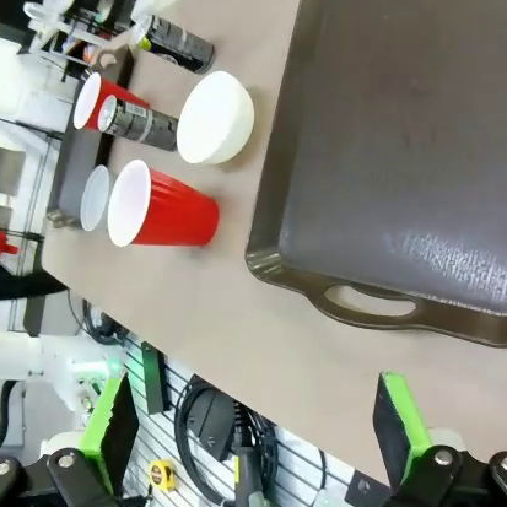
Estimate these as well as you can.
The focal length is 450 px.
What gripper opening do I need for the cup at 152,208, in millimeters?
approx. 80 mm
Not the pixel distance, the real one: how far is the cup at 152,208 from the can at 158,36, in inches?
approx. 10.4 in
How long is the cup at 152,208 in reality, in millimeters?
approx. 131 mm
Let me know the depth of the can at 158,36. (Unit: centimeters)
approx. 54.8 cm
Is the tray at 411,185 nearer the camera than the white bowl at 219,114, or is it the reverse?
the tray
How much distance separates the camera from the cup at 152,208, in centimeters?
approx. 46.3 cm
